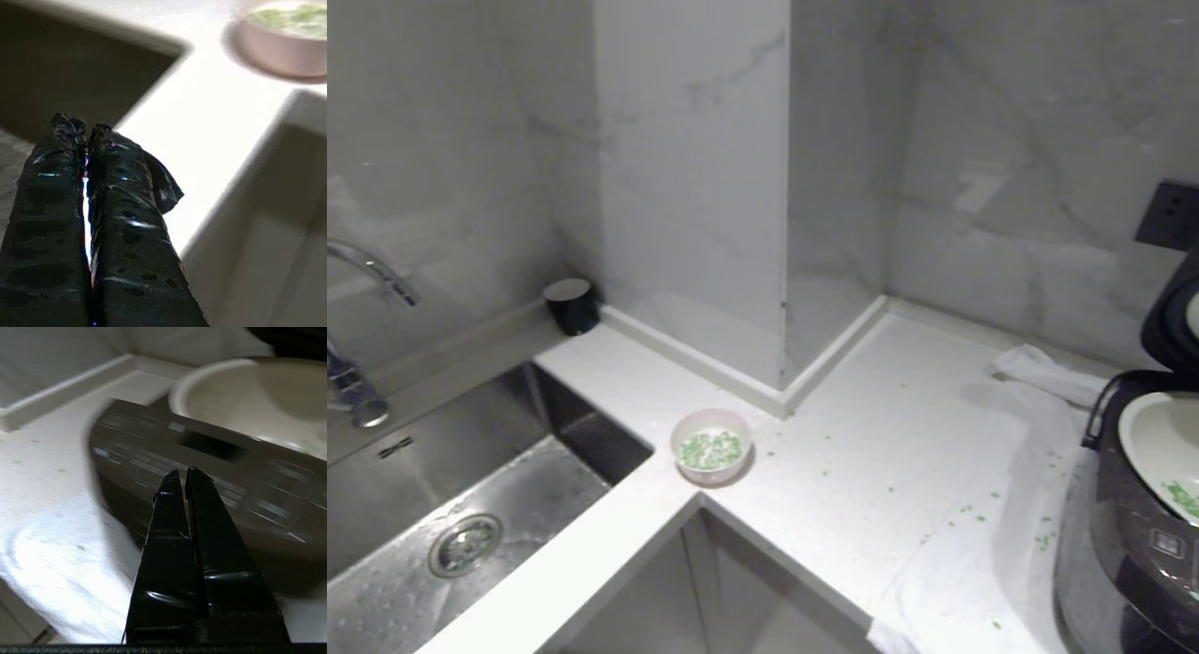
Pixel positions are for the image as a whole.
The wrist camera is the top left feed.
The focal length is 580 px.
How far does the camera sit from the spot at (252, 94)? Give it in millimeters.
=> 512
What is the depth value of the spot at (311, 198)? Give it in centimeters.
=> 61.1
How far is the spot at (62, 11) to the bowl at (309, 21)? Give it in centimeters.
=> 23.5
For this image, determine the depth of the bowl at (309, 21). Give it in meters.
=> 0.561
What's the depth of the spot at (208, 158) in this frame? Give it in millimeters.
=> 454
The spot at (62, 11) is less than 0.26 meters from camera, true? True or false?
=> false
